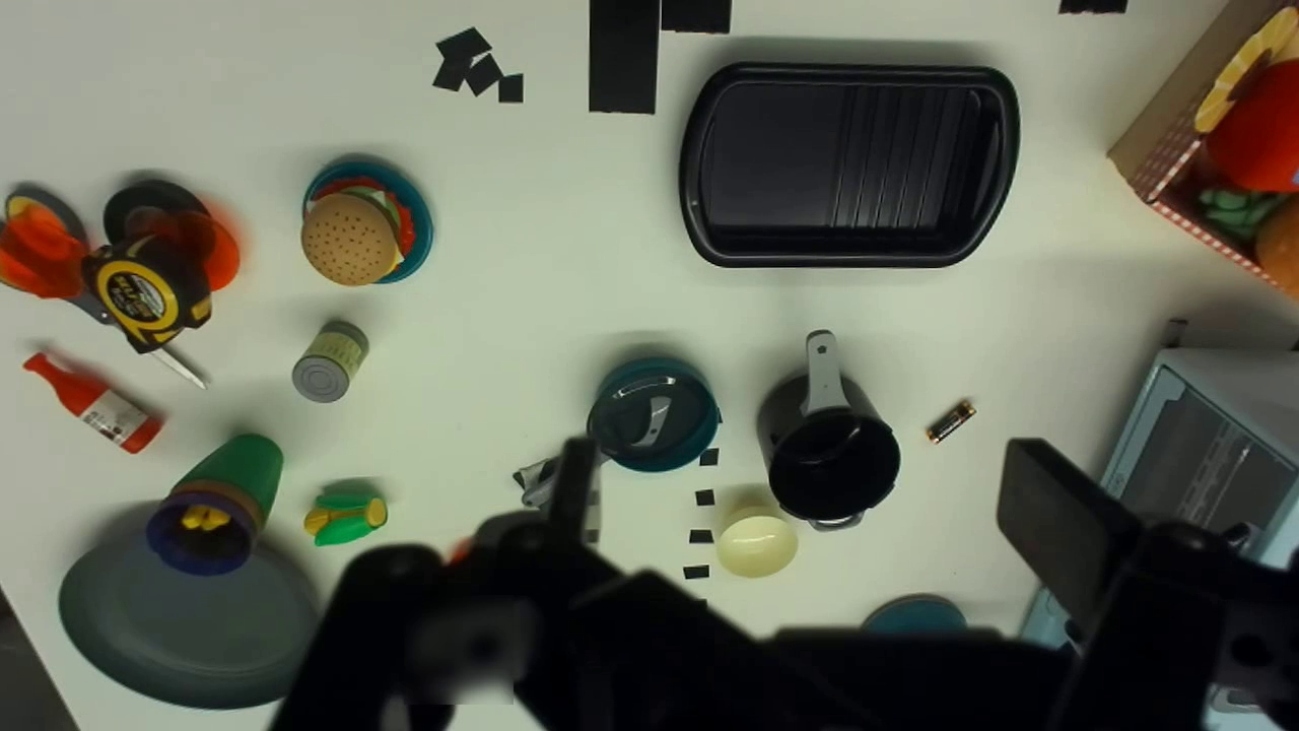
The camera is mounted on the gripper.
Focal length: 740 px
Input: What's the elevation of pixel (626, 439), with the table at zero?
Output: Roughly 32 mm
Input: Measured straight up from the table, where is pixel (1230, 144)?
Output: Roughly 98 mm
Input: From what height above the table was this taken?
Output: Roughly 579 mm
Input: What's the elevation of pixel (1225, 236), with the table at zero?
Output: Roughly 90 mm
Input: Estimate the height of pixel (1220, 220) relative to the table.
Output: Roughly 78 mm
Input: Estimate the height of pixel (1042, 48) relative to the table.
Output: Roughly 0 mm
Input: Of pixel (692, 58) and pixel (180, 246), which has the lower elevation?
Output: Pixel (692, 58)
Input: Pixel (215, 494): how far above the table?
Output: Roughly 97 mm
